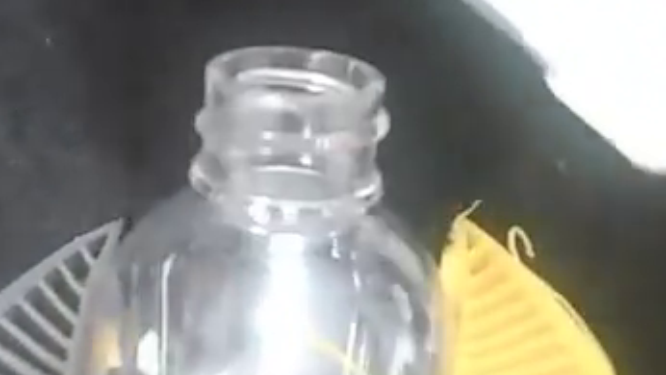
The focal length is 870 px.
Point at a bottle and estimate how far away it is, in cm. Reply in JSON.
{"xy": [262, 310], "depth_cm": 10.3}
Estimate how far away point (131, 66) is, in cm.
13.0
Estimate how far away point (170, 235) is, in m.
0.110
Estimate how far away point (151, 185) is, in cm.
13.9
